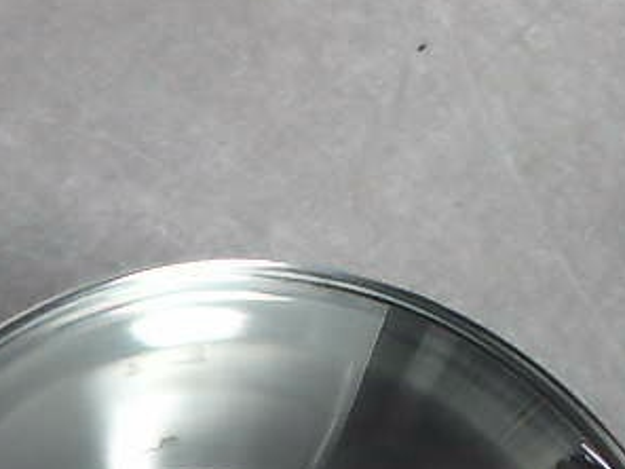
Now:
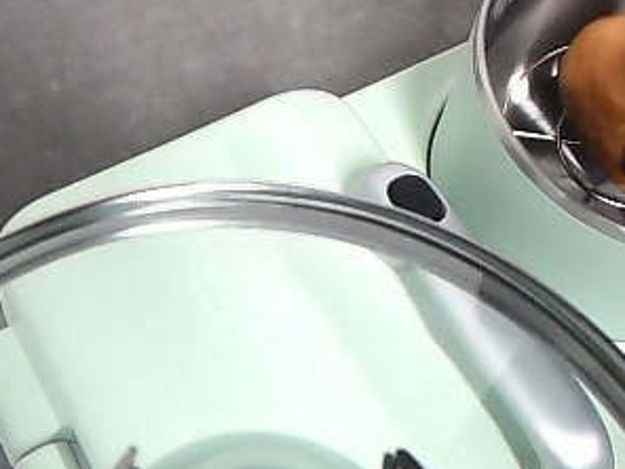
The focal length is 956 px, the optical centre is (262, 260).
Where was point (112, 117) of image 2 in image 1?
out of view
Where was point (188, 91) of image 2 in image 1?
out of view
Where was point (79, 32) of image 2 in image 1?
out of view
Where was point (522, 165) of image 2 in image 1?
out of view
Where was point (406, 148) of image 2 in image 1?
out of view
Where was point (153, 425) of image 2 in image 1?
out of view
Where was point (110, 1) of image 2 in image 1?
out of view
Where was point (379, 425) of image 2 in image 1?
out of view
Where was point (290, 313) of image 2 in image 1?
out of view
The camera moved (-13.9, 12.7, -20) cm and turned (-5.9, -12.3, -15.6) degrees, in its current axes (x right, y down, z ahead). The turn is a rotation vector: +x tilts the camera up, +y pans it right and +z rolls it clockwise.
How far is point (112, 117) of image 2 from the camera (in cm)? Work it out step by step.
Same point in image 1: out of view, so can't triangulate
Depth: about 50.2 cm
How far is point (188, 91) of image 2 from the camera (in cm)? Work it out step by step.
Same point in image 1: out of view, so can't triangulate
Depth: about 51.1 cm
